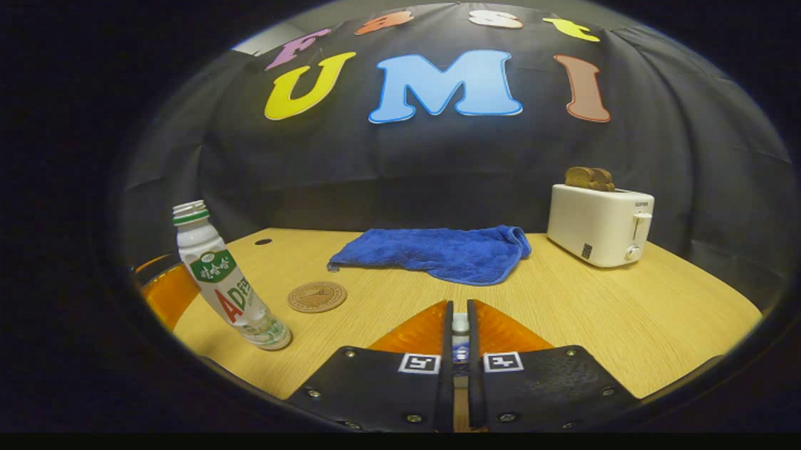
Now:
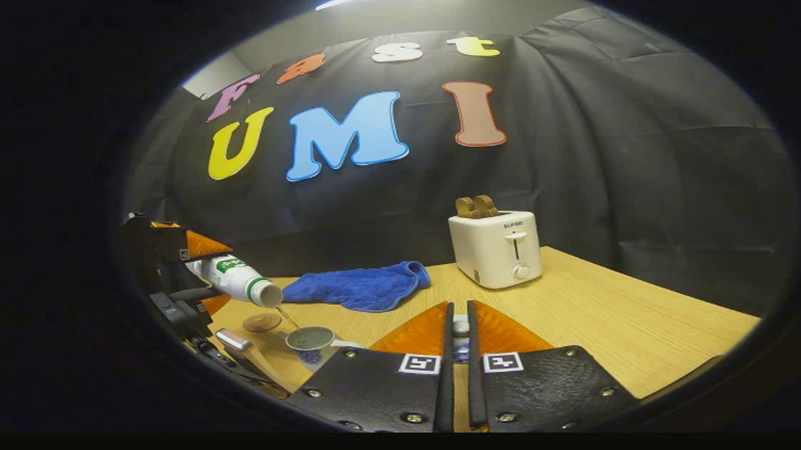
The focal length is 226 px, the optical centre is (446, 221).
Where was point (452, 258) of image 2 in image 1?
[543, 229]
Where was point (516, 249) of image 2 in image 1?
[635, 229]
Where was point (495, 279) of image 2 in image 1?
[608, 257]
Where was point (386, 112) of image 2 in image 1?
[497, 69]
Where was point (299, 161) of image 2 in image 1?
[388, 103]
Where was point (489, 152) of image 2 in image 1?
[593, 128]
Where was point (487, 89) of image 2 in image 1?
[595, 69]
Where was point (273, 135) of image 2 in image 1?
[354, 78]
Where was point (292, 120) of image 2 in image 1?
[380, 64]
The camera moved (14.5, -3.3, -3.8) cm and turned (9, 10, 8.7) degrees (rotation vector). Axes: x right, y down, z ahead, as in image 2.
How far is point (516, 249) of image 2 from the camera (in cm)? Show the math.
Match in image 1: (635, 229)
Lens distortion: too large to triangulate
Estimated depth ≈ 36.4 cm
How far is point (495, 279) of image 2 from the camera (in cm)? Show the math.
Match in image 1: (608, 257)
Lens distortion: too large to triangulate
Estimated depth ≈ 38.2 cm
